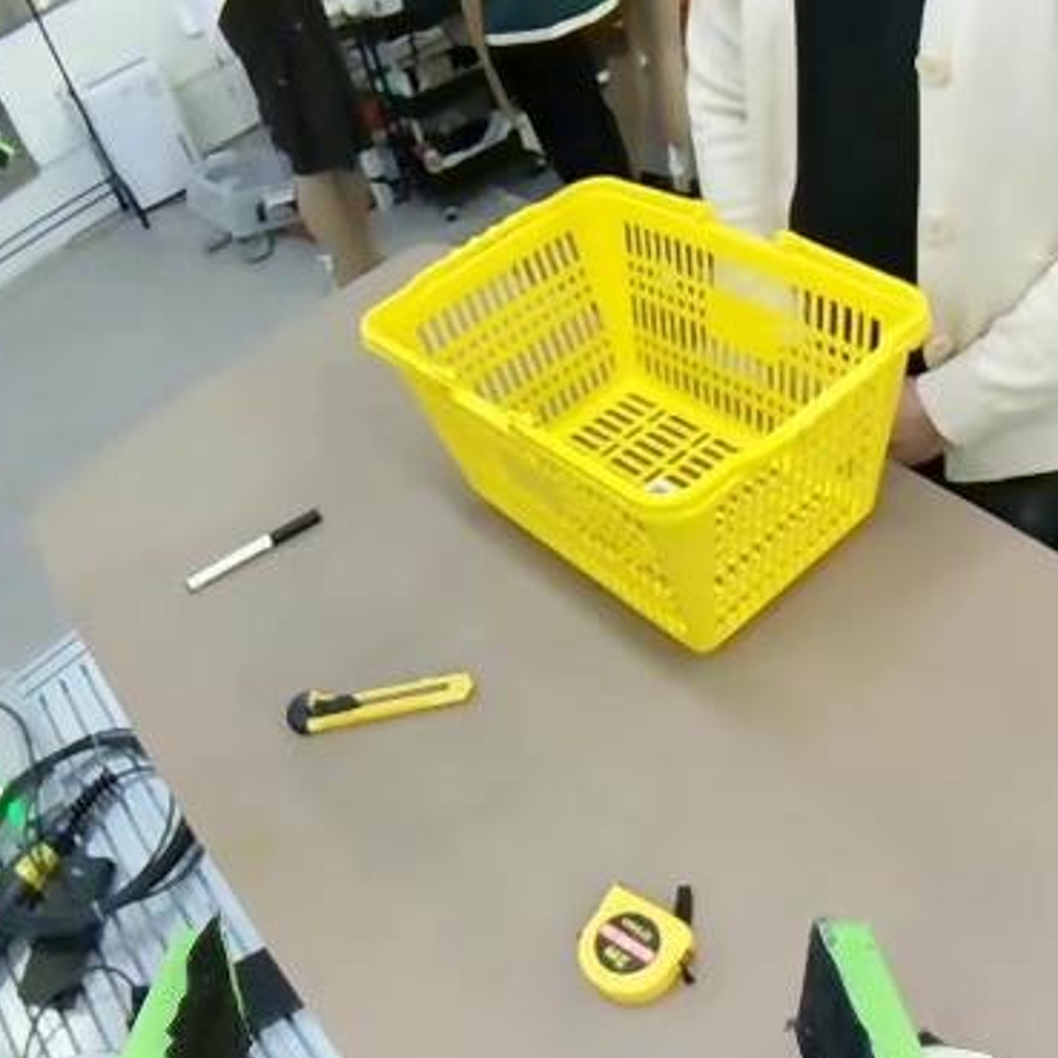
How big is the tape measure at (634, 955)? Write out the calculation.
Physical size ≈ 6.1 cm
Edge pixels: (613, 1002), (658, 906)
Size in the image = √((658 - 613)² + (1002 - 906)²) = 106 px
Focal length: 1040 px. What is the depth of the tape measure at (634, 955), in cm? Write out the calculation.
Distance from the camera = focal length · physical size / size in the image = 1040 · 6.1 / 106 = 59.8 cm
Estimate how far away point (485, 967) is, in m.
0.613
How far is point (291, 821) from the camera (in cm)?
72.2
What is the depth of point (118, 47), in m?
3.640
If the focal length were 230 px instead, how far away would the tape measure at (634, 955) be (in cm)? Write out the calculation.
Distance from the camera = focal length · physical size / size in the image = 230 · 6.1 / 106 = 13.2 cm
